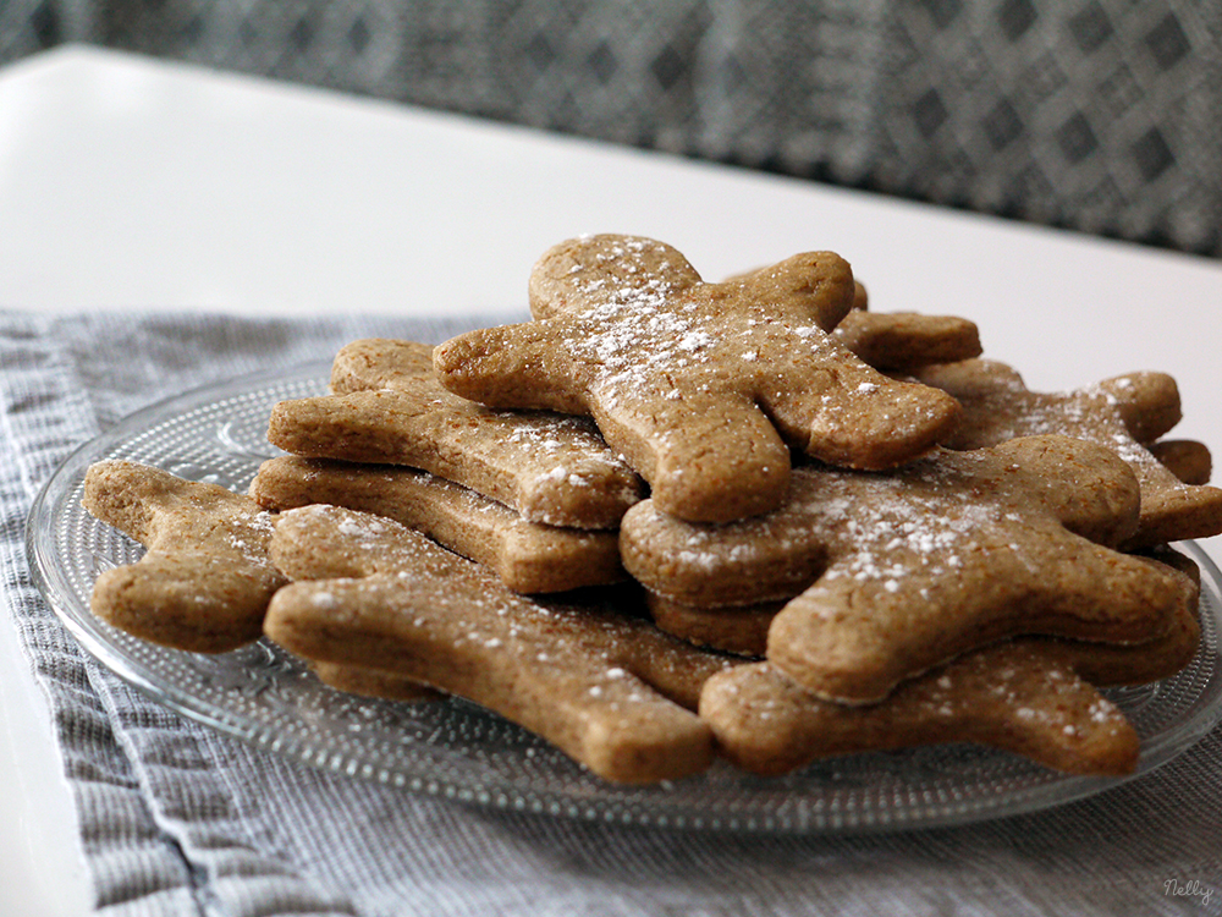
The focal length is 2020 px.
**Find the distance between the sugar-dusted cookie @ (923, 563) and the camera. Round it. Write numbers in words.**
Thirty-two centimetres.

